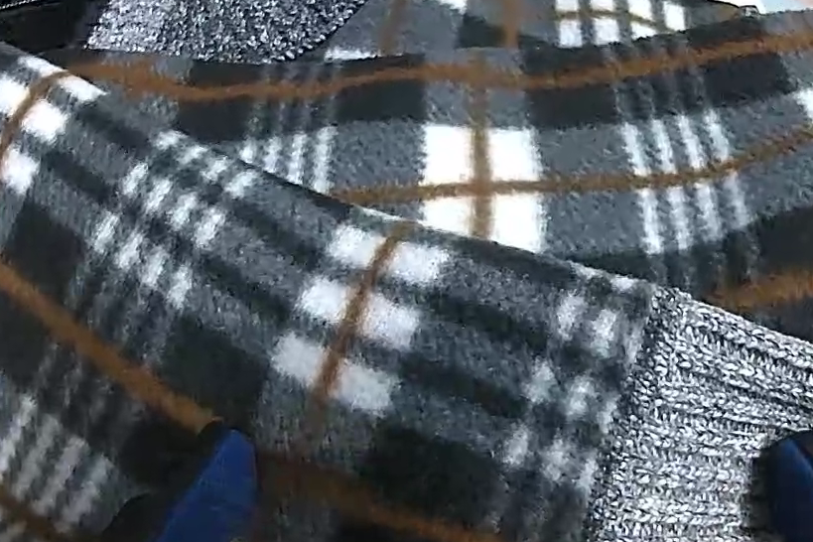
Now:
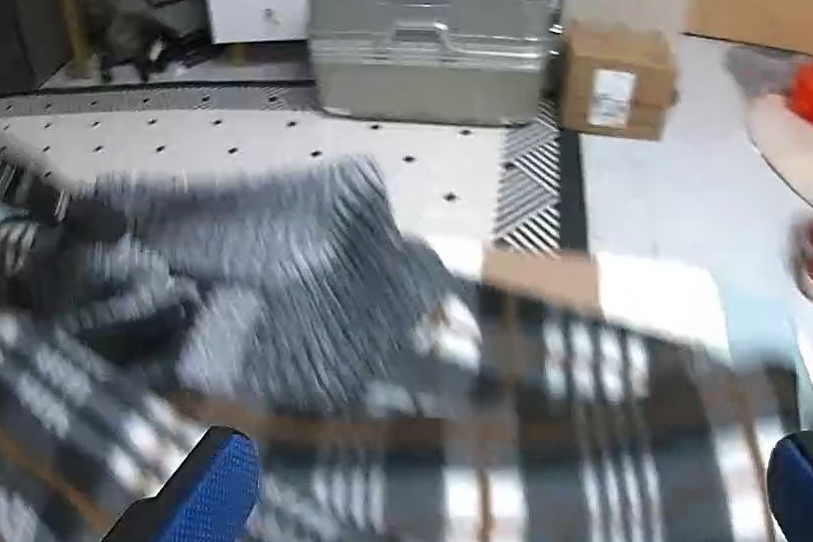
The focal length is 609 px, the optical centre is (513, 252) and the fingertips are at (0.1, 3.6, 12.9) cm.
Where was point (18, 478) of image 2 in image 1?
out of view
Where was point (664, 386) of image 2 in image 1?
[716, 33]
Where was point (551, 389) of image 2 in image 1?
[565, 43]
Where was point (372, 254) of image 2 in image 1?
out of view
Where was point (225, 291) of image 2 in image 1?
out of view
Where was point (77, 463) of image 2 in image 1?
out of view
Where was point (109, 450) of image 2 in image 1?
out of view
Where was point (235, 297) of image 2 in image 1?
out of view
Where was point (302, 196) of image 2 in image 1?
out of view
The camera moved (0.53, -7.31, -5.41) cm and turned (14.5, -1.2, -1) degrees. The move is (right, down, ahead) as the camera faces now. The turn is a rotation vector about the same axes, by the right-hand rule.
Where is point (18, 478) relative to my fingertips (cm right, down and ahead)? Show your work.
Match in image 1: out of view, so can't triangulate
Depth ~ 14.5 cm
Right of the camera ~ -16.9 cm
Down from the camera ~ 7.7 cm
Offset = (right, down, depth) - fingertips = (-16.9, 7.7, 14.5) - (0.1, 3.6, 12.9) = (-17.0, 4.1, 1.6) cm
Would the fingertips close on that exact spot? no
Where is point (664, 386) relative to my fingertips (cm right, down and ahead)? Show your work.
Match in image 1: (716, 33)
Lens distortion: too large to triangulate
Depth ~ 22.7 cm
Right of the camera ~ 5.8 cm
Down from the camera ~ 5.2 cm
Offset = (right, down, depth) - fingertips = (5.8, 5.2, 22.7) - (0.1, 3.6, 12.9) = (5.7, 1.6, 9.8) cm
Would the fingertips close on that exact spot? no
